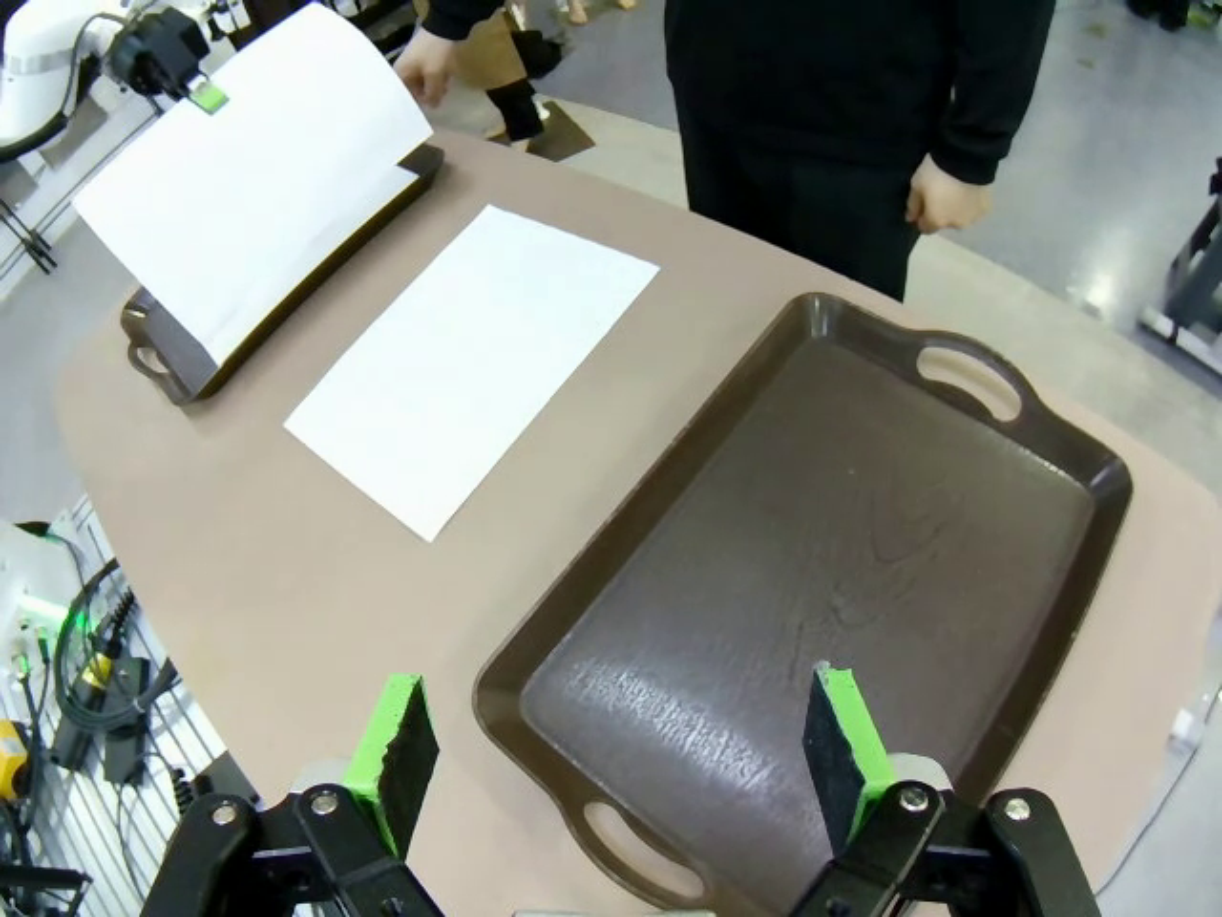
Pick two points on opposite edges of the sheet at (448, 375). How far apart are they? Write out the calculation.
Physical size ≈ 30.4 cm
Endpoints: (356, 485), (567, 233)
Size in pixels = √((567 - 356)² + (485 - 233)²) = 329 px
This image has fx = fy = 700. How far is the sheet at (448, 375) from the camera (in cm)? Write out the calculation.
Depth = focal length · physical size / size in pixels = 700 · 30.4 / 329 = 64.7 cm
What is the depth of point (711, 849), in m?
0.361
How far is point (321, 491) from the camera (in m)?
0.600
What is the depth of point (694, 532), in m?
0.457
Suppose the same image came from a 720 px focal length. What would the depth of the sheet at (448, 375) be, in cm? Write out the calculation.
Depth = focal length · physical size / size in pixels = 720 · 30.4 / 329 = 66.5 cm
